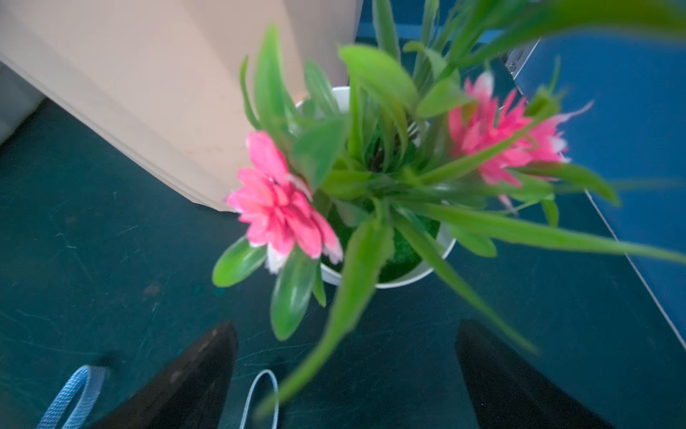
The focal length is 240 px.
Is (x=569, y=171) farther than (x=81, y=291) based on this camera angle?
No

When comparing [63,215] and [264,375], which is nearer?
[264,375]

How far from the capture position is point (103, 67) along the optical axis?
9.0cm

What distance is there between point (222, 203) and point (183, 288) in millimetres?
62

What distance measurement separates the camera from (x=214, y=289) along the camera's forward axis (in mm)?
171

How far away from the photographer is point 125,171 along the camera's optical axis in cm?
21.9

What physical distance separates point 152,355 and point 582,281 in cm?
31.5

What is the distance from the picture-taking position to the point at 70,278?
16.9 cm

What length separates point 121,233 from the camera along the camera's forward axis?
188mm

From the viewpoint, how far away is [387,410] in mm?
142

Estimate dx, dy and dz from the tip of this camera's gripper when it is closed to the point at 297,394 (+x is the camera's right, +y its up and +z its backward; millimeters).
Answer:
(-28, -55, -48)

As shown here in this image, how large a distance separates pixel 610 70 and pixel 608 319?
0.283m

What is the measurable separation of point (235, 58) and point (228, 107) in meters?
0.024

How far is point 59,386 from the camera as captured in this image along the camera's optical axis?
5.48 inches

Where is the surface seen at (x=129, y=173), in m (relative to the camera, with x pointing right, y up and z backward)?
(-0.194, 0.026, -0.218)

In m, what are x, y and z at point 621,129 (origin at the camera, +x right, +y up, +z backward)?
(0.320, 0.080, -0.274)

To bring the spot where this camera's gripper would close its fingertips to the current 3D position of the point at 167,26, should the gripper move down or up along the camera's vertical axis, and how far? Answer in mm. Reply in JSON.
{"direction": "up", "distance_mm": 108}

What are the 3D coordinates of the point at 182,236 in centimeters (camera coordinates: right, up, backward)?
(-12.7, -2.4, -19.0)

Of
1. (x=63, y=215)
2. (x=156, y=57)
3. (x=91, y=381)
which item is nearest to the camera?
(x=156, y=57)

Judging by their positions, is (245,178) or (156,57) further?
(156,57)

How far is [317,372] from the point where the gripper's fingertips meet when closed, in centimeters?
7.4

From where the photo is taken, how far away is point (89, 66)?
0.289 ft

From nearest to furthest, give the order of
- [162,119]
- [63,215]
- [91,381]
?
[162,119] → [91,381] → [63,215]

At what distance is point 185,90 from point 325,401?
0.558 feet

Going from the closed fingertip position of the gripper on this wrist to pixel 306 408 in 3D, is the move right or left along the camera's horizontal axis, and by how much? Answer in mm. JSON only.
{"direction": "left", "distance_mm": 22}

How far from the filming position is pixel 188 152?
0.441 feet
